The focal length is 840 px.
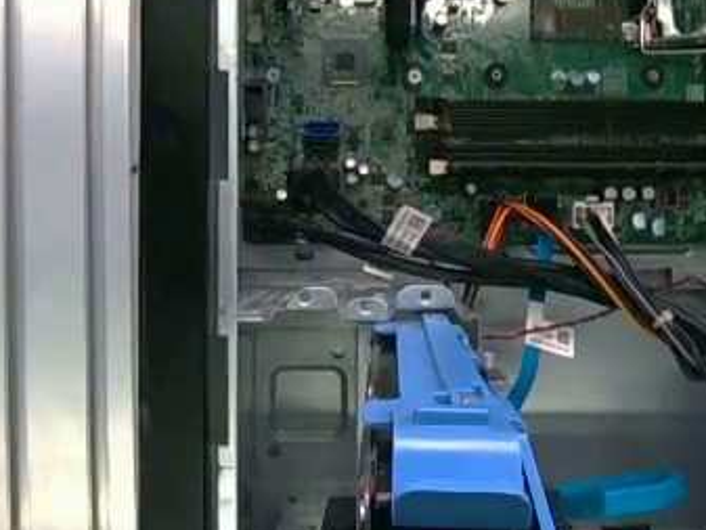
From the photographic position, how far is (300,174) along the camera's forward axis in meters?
0.352

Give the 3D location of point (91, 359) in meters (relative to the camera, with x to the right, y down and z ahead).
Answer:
(-0.129, 0.046, 0.418)

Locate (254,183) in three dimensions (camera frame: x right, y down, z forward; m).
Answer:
(-0.045, -0.038, 0.388)

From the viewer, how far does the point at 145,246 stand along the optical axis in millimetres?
234

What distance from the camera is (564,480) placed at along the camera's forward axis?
1.351 ft

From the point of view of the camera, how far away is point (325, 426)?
1.340ft

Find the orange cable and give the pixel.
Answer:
(503, 218)

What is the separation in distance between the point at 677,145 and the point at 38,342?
32.1 cm

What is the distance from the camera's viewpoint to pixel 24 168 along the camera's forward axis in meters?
0.412

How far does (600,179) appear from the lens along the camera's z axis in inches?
14.98

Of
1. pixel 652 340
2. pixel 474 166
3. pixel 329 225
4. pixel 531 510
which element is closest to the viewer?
pixel 531 510

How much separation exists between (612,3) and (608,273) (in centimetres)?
13.5

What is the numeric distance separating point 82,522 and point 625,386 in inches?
10.85

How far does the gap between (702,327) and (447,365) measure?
0.209 m

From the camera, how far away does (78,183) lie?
41.2cm

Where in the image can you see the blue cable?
[528, 355]

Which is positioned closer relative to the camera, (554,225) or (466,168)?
(554,225)

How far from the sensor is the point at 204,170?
234 millimetres

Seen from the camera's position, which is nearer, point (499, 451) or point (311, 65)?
point (499, 451)
